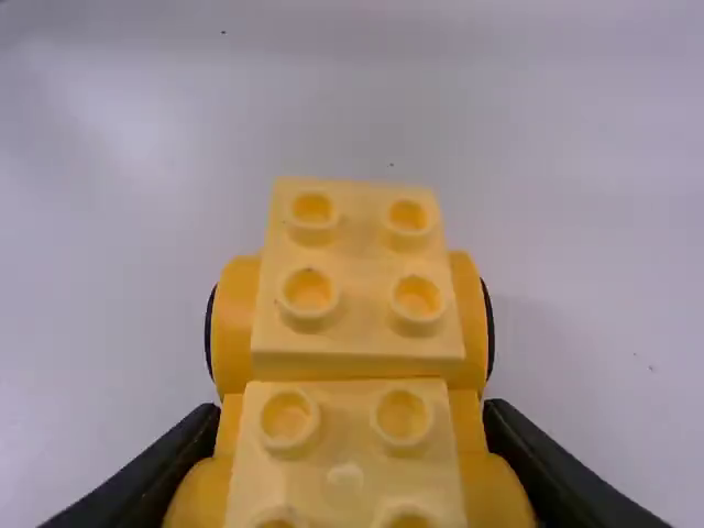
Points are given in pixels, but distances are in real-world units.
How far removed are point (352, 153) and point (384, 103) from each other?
0.035 meters

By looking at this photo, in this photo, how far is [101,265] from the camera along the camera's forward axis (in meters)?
0.132

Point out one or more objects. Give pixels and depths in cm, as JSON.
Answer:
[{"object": "car", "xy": [359, 282], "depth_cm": 7.5}]

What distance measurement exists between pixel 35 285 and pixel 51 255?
0.038 ft

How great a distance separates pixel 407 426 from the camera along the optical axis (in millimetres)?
66

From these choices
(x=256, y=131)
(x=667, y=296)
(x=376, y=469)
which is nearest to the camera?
(x=376, y=469)

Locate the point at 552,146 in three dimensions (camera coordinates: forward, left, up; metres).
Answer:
(0.158, -0.074, 0.045)

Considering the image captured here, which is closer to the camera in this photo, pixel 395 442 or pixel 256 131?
pixel 395 442

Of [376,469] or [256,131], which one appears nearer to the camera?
[376,469]

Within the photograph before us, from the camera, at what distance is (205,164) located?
0.160m

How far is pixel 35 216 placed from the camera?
146 mm

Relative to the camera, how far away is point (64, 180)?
6.19 inches

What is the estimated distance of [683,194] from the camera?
0.141 m

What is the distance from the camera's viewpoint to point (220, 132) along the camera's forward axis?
172mm

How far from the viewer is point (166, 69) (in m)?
0.204

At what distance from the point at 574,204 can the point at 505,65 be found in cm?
9.0

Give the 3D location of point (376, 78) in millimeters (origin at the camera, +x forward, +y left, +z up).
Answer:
(192, -10, 85)

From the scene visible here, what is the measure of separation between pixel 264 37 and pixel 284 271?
191 millimetres
